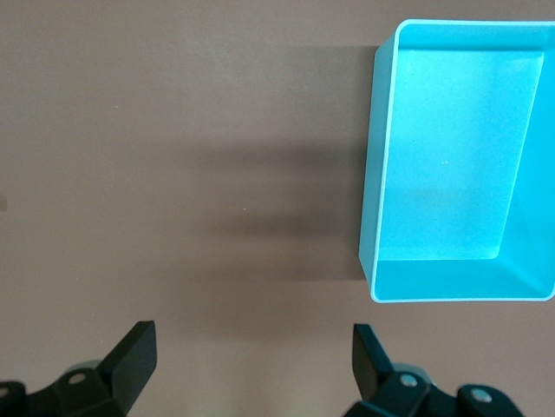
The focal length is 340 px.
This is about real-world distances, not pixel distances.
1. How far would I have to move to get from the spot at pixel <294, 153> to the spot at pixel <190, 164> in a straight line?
14.6cm
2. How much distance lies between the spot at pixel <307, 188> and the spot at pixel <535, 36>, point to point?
32.1cm
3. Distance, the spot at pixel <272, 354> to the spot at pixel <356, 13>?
52.3cm
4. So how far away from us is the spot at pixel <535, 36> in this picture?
38.2cm
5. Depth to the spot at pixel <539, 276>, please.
44.4cm
